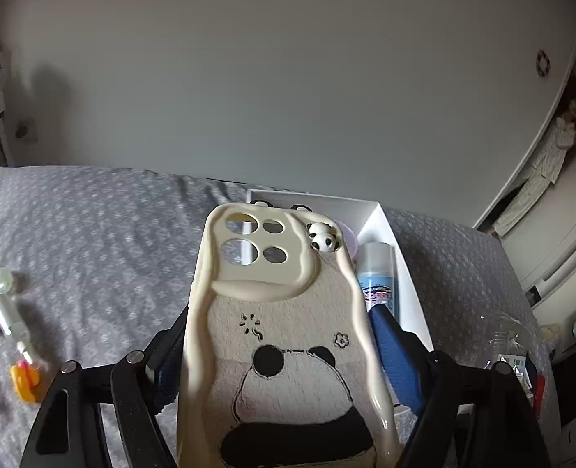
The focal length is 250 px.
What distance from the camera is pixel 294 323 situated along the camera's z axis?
89 millimetres

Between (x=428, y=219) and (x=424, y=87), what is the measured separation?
1.142ft

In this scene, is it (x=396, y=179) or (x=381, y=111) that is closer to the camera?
(x=381, y=111)

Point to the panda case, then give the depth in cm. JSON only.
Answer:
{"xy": [284, 335], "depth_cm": 8.5}

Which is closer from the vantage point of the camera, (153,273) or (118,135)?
(153,273)

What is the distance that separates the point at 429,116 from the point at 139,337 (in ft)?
2.408

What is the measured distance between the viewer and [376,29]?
365mm

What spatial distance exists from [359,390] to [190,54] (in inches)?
20.77

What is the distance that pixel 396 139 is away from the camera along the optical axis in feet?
1.848

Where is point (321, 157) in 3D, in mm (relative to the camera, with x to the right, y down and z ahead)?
(82, -185, 584)

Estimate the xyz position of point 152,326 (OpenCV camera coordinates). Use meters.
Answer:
(-0.168, 0.114, 0.265)

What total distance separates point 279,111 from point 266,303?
485mm

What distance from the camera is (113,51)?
0.309m

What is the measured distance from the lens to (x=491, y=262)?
1.918 ft

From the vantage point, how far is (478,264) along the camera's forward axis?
553 millimetres

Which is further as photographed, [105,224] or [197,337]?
[105,224]

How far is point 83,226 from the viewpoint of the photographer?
310 mm

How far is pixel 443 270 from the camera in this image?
48.8cm
